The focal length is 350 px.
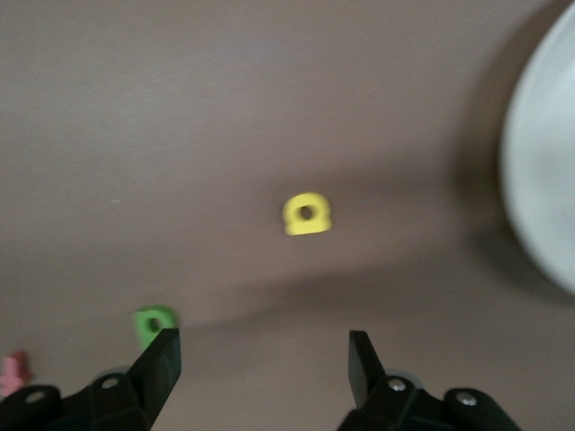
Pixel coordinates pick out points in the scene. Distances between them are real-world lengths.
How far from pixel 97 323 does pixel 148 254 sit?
6.7 centimetres

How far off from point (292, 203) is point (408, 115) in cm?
8.7

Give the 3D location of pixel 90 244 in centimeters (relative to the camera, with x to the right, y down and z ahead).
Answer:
(-13.4, 1.9, 23.2)

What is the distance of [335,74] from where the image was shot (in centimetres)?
20.3

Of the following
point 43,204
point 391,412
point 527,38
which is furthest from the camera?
point 43,204

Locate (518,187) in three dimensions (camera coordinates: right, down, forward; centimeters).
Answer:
(12.8, -1.7, 19.3)

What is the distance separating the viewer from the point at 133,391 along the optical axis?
0.353 feet

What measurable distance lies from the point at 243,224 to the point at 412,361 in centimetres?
15.1

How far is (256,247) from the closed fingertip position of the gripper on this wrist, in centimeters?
7.6

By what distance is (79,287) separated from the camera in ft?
0.78

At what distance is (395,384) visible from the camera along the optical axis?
0.11 meters

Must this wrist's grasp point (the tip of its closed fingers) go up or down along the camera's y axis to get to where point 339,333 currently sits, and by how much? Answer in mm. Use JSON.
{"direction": "down", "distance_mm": 20}

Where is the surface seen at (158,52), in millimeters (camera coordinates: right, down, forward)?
(-78, -98, 205)

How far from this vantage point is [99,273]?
0.775 feet

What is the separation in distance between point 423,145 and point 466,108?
3.2cm

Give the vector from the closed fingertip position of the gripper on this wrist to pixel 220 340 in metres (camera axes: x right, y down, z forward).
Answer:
(-0.038, 0.027, 0.080)

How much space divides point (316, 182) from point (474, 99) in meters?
0.10

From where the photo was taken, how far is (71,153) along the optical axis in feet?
0.72

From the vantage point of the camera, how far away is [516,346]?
23.4cm

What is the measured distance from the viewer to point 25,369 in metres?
0.25

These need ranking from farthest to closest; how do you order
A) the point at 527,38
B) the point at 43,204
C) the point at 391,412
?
the point at 43,204 → the point at 527,38 → the point at 391,412

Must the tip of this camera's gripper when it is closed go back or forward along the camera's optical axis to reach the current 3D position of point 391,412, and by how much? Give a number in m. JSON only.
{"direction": "back", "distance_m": 0.068}

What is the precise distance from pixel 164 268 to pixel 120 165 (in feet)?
0.24

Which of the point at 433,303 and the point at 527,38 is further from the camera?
the point at 433,303

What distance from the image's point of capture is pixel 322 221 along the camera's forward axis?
21.5cm

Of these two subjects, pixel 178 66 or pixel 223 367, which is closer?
pixel 178 66

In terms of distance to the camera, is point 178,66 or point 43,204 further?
point 43,204
